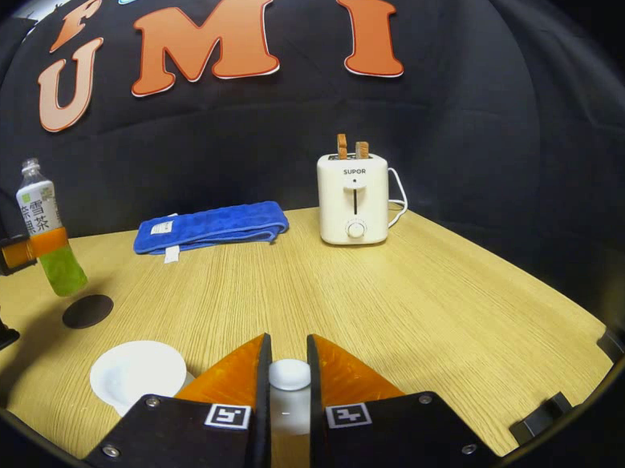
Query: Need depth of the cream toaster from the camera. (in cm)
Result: 43.5 cm.
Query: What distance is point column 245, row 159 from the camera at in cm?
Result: 62.4 cm.
